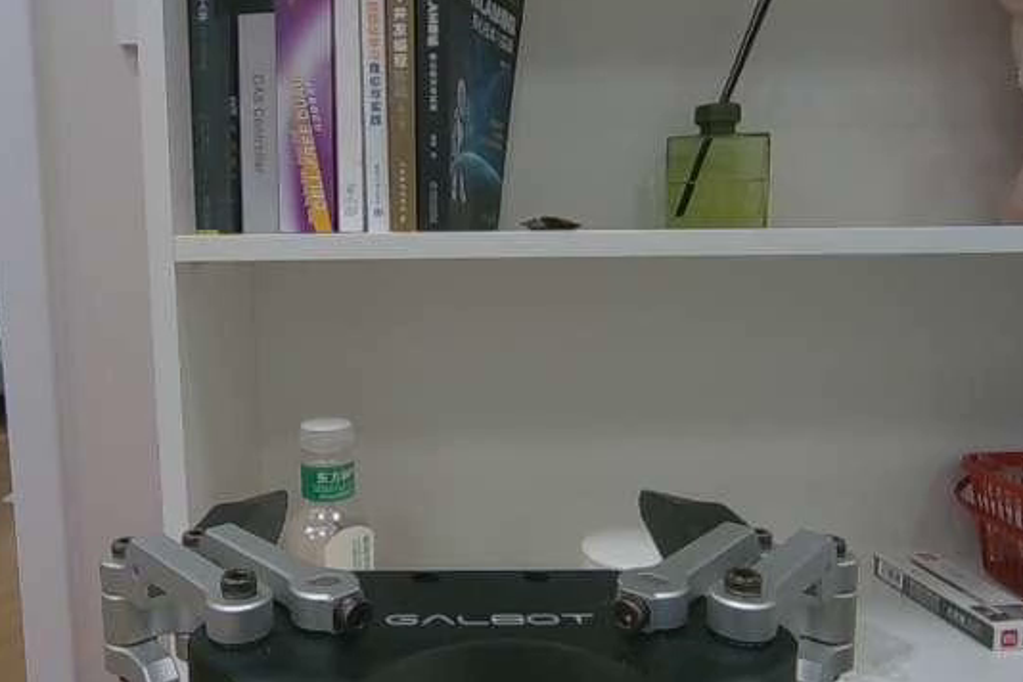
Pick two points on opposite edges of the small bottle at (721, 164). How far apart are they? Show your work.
Physical size ≈ 8.8 cm
Endpoints: (667, 164), (769, 164)
Apparent size = 769 - 667 = 102 px
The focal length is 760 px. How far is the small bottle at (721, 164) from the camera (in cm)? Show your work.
Distance from the camera = focal length × physical size / apparent size = 760 × 8.8 / 102 = 65.6 cm
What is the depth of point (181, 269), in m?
0.538
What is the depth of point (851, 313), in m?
0.769
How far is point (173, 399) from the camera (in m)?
0.531
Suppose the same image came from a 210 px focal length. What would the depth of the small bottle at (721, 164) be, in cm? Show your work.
Distance from the camera = focal length × physical size / apparent size = 210 × 8.8 / 102 = 18.1 cm
